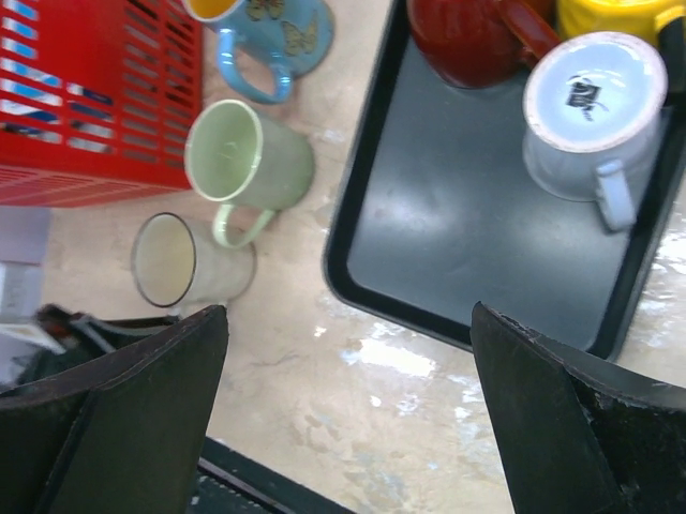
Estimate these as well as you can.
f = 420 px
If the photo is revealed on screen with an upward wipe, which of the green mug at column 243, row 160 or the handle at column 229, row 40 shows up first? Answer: the green mug
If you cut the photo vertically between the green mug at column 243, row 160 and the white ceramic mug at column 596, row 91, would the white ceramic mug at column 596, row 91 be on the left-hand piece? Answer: no
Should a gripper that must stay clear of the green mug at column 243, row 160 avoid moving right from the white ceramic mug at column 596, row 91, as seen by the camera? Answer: no
